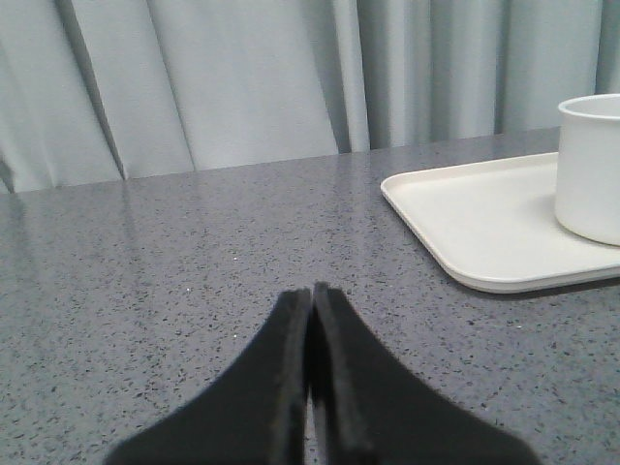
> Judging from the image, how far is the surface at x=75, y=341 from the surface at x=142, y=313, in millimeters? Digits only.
40
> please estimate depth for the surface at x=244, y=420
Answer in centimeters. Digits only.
6.3
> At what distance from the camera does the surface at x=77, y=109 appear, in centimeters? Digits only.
55.1
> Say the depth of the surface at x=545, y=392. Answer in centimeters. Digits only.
20.7
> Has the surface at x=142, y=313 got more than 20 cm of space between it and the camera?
yes
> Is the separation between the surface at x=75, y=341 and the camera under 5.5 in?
no
